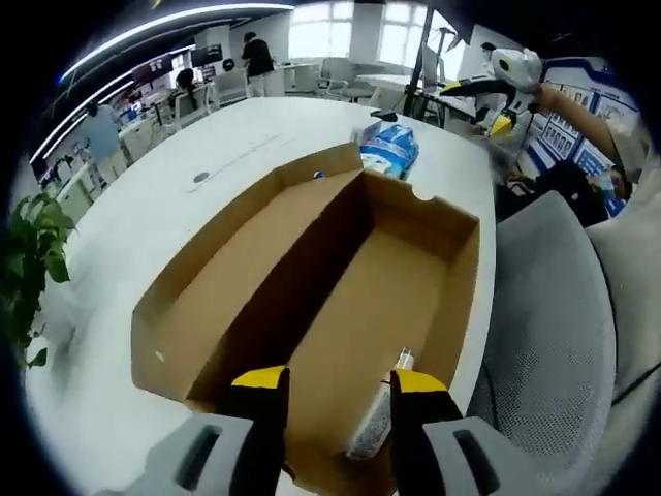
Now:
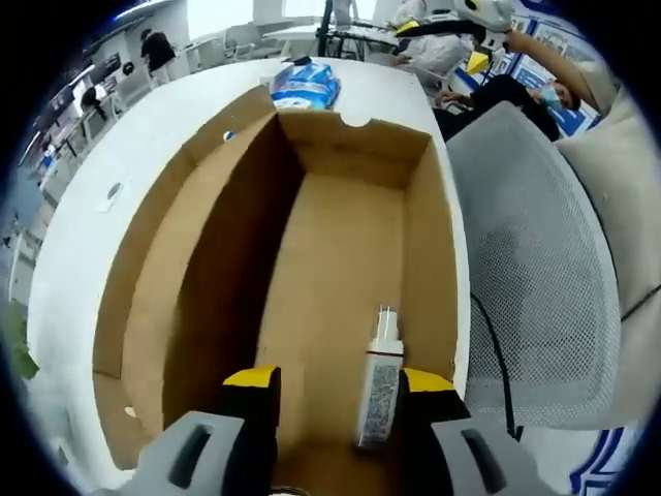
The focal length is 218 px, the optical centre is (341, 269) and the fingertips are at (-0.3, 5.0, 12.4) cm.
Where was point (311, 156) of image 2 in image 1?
[382, 214]
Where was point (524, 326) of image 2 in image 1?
[523, 403]
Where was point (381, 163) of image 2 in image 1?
[435, 235]
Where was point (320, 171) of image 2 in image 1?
[387, 228]
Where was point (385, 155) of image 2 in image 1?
[440, 229]
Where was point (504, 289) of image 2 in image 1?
[513, 366]
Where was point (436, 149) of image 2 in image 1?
[480, 233]
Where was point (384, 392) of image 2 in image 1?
[385, 416]
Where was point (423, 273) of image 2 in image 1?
[445, 330]
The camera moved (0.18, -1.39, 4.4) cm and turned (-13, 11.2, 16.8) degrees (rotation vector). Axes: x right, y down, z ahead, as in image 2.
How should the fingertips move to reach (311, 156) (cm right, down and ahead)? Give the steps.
In image 1: (382, 214)
Lens distortion: small
Corrected for the turn = (382, 214) rotated by (13, -11.2, -16.8) degrees = (314, 154)
Disparity in x = 314 - 311 = 3 px, too small to triangulate
Estimated depth ≈ 21.5 cm
Right of the camera ≈ -3.3 cm
Down from the camera ≈ -12.4 cm
Offset = (right, down, depth) - fingertips = (-3.3, -12.4, 21.5) - (-0.3, 5.0, 12.4) = (-3.0, -17.4, 9.1) cm
Between the fingers? no
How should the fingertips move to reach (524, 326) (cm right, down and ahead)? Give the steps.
In image 1: (523, 403)
Lens distortion: too large to triangulate
Estimated depth ≈ 16.3 cm
Right of the camera ≈ 19.2 cm
Down from the camera ≈ 5.9 cm
Offset = (right, down, depth) - fingertips = (19.2, 5.9, 16.3) - (-0.3, 5.0, 12.4) = (19.5, 0.9, 3.9) cm
Between the fingers? no
